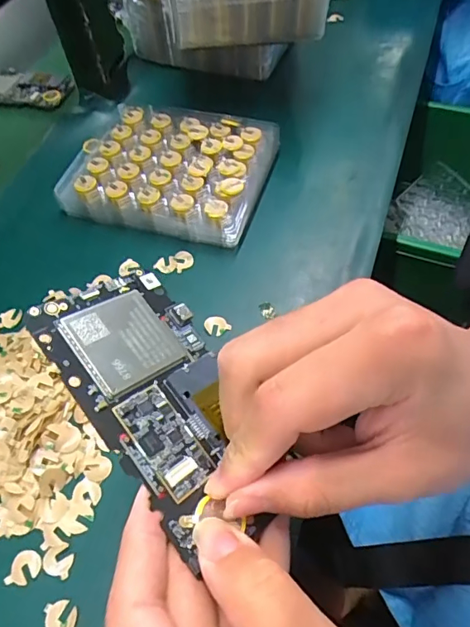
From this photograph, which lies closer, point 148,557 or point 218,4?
point 148,557

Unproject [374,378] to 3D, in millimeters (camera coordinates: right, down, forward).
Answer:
(44, 20, 146)

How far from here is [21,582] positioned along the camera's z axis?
10.50 inches

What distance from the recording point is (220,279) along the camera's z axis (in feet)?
1.245

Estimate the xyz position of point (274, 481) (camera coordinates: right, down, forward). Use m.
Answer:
(0.014, 0.060, 0.165)

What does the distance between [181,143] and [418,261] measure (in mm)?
323

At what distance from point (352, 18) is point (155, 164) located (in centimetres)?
36.8

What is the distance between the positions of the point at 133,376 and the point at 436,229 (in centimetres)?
63.7

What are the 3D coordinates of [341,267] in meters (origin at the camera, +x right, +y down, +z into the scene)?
(0.087, -0.038, 0.380)

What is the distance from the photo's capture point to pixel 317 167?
449 millimetres

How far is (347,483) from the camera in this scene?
0.164m

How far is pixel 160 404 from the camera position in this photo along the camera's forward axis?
7.54 inches

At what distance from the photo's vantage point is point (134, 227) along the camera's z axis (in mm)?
411

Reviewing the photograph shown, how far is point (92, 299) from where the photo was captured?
0.206 meters

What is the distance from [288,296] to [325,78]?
0.969ft

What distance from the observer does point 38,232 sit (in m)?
0.421

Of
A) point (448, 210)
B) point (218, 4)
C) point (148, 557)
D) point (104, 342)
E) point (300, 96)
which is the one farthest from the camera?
point (448, 210)

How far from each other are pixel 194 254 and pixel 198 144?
4.47 inches

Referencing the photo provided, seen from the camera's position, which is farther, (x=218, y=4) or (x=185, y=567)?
(x=218, y=4)

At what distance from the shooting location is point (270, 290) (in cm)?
37.3

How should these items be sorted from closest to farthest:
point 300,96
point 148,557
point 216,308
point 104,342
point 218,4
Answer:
point 148,557, point 104,342, point 216,308, point 218,4, point 300,96

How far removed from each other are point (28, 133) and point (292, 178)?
0.300 m
